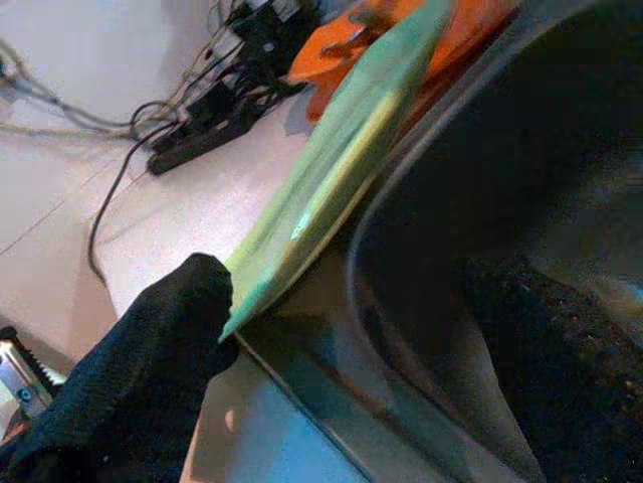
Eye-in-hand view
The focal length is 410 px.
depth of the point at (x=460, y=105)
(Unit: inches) The camera is 12.5in from the point at (x=460, y=105).
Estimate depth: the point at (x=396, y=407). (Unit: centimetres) Depth: 16.1cm.
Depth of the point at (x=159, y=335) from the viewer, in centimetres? Depth: 6.7cm.
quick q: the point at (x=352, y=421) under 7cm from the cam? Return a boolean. false
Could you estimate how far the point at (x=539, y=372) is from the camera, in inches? Depth: 2.8in.
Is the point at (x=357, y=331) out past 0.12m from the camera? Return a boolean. true
